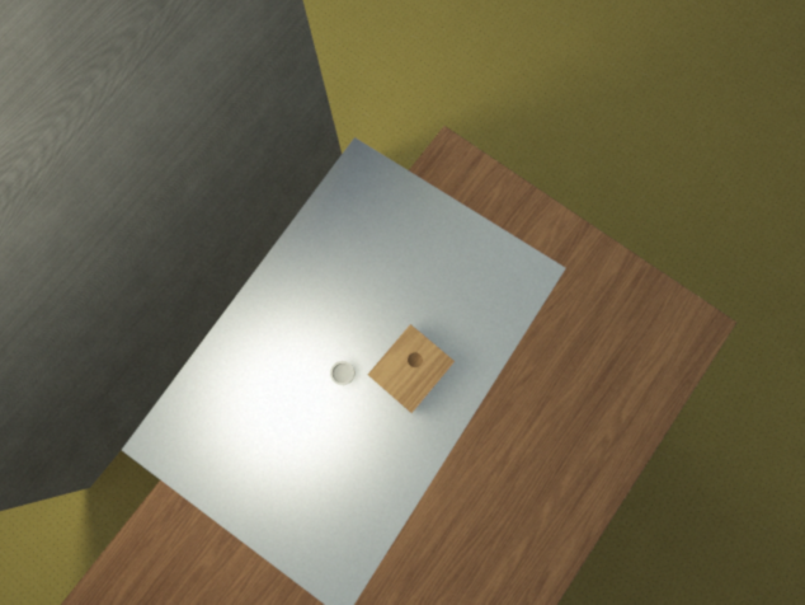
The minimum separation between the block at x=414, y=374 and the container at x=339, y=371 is 2.3 cm.
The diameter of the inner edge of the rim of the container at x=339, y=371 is 3.0 cm.
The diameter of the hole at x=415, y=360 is 2.2 cm.
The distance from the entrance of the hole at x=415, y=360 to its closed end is 1.5 cm.
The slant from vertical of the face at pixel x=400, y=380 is 90 deg.
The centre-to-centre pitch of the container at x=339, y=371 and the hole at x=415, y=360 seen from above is 11.2 cm.
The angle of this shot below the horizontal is 79 deg.
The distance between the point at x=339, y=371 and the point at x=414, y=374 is 13.0 cm.
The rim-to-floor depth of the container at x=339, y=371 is 1.2 cm.
